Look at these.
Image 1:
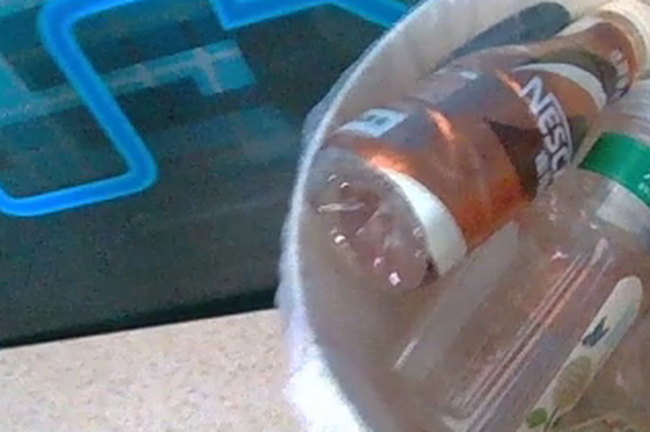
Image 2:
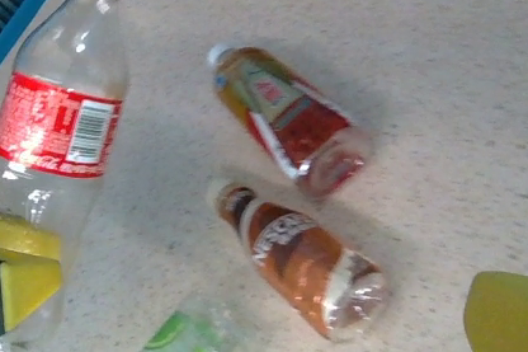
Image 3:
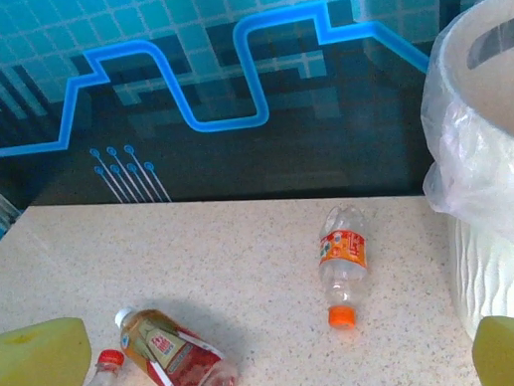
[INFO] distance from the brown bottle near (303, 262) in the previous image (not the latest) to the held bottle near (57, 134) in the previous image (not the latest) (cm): 18
